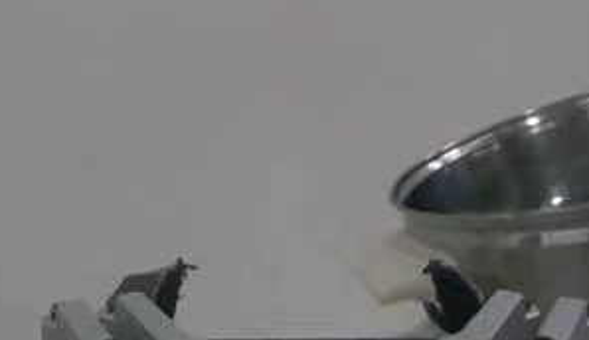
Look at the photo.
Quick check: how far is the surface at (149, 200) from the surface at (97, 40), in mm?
about 172 millimeters
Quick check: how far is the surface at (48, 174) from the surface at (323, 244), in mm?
about 297 millimeters
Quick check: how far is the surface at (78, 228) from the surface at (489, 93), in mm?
about 467 millimeters
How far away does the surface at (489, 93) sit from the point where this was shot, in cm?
about 72.7 centimeters
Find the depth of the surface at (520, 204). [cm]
about 49.6 centimeters
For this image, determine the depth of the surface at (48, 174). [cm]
about 65.6 centimeters
